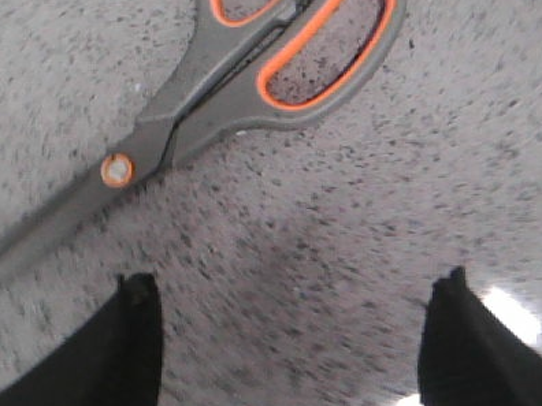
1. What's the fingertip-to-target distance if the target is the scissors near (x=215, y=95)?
130 millimeters.
